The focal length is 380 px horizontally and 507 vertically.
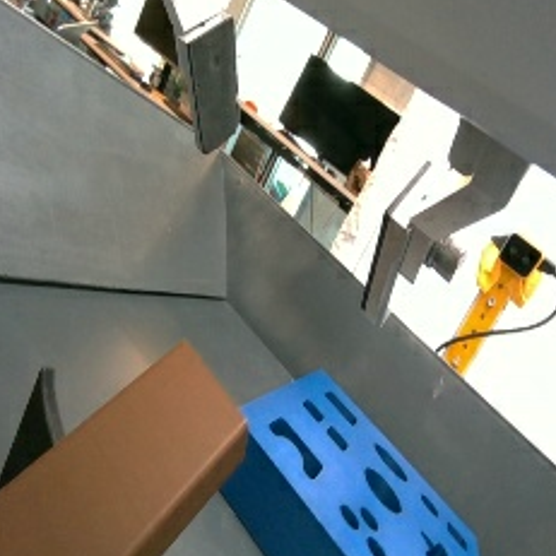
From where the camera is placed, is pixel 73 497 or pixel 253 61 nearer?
pixel 73 497

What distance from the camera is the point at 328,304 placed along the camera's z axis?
0.574 m

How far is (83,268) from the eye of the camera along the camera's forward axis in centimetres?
38.8

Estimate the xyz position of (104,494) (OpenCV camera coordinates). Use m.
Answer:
(-0.065, 0.061, 0.138)

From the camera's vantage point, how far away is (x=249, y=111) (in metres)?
2.210

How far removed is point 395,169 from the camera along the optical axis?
0.604m

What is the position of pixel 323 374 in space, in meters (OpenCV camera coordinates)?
(0.060, 0.095, 0.495)

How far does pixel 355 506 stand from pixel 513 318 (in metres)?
1.011

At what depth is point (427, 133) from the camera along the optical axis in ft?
1.894

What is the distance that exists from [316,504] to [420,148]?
45.1 centimetres

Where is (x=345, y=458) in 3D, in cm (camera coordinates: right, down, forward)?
(6.6, 13.2, 36.6)

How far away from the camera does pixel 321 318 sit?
574 mm

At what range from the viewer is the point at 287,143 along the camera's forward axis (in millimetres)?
2118

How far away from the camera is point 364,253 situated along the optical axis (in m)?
0.613

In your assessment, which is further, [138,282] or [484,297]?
[484,297]

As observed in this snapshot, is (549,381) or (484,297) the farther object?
(549,381)

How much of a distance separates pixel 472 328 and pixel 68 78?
1.884 feet

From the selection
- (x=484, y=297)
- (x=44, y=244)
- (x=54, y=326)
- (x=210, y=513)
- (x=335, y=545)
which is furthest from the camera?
(x=484, y=297)

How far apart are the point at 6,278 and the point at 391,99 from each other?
266.8 cm

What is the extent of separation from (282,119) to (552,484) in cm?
228.0

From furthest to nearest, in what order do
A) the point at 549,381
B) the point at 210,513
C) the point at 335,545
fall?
1. the point at 549,381
2. the point at 210,513
3. the point at 335,545

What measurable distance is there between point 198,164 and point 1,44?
0.291m

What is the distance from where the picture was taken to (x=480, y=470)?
0.475 meters
